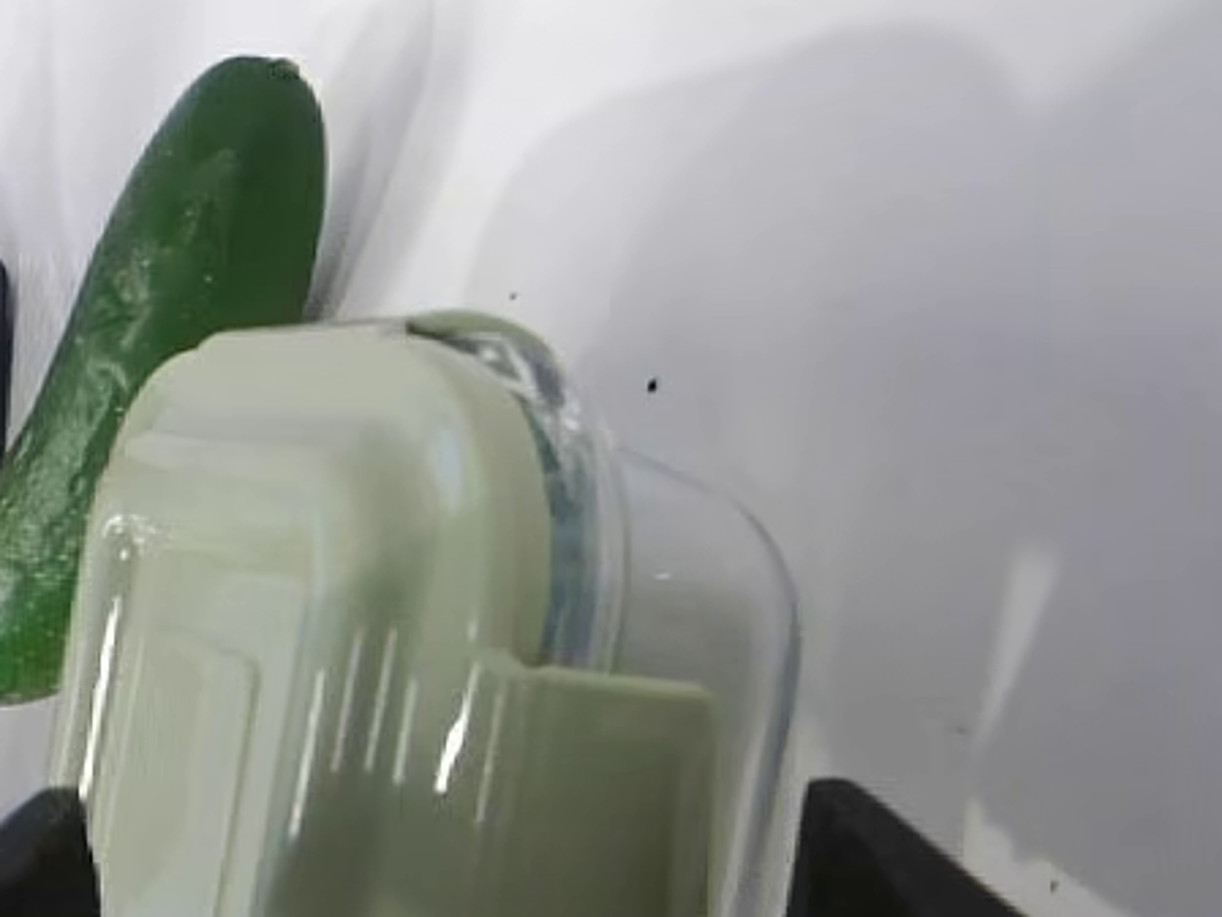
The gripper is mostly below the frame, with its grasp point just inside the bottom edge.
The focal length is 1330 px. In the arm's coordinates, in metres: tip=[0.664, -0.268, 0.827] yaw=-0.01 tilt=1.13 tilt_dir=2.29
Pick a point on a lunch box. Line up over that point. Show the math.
Lunch box: at (390, 809)
Going straight down, the gripper lands at: (434, 875)
Offset right in the image ≈ -0.002 m
Offset up in the image ≈ 0.006 m
Image right, in the arm's axes = (cos(yaw), sin(yaw)) = (cos(-0.01), sin(-0.01)) = (1.000, -0.010)
Image up, in the arm's axes = (-sin(yaw), cos(yaw)) = (0.010, 1.000)
Move = offset right × image right + offset up × image up = -0.002 × (1.000, -0.010) + 0.006 × (0.010, 1.000) = (-0.002, 0.006) m
Goal = tip + move = (0.664, -0.268) + (-0.002, 0.006) = (0.662, -0.262) m
Distance to move = √((-0.002)² + 0.006²) = 0.006 m
Lined up before moving (within 0.02 m)? 0.006 < 0.02, so yes
